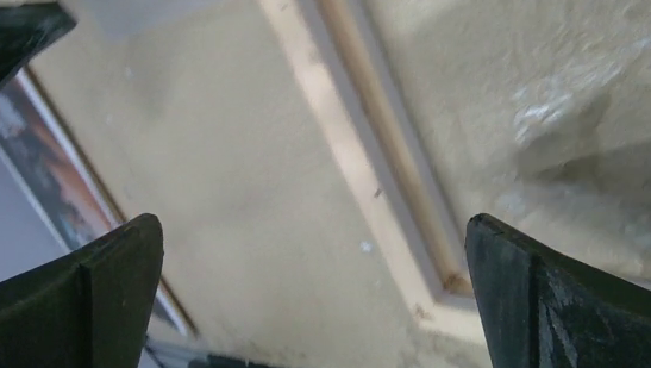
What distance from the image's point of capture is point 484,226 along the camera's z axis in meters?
0.136

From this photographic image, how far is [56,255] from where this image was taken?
0.706 meters

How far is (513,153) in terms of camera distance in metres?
0.150

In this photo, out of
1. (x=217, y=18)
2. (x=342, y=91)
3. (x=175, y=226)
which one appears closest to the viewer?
(x=342, y=91)

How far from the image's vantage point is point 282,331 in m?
0.362

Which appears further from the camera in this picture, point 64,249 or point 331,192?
point 64,249

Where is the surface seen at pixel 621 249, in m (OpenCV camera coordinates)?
(0.083, 0.018, 0.145)

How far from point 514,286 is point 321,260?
0.156m

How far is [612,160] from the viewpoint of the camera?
0.132 m

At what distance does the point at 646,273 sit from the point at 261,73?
0.148m

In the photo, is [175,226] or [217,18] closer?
[217,18]

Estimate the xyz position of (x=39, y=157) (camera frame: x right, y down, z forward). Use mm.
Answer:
(-297, -27, 531)

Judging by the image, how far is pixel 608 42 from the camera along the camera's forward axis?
11.6cm

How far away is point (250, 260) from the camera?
325 millimetres

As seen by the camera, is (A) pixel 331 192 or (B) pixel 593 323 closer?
(B) pixel 593 323

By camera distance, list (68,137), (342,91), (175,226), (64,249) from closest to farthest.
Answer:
(342,91), (175,226), (68,137), (64,249)

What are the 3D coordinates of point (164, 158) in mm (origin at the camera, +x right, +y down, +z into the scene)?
(-101, -16, 322)

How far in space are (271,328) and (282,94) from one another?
21.9 cm

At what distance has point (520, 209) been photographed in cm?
16.0

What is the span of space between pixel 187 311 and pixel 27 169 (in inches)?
11.12

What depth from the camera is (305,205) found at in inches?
9.61

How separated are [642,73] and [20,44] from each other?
0.225 meters

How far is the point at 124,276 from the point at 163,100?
0.178m
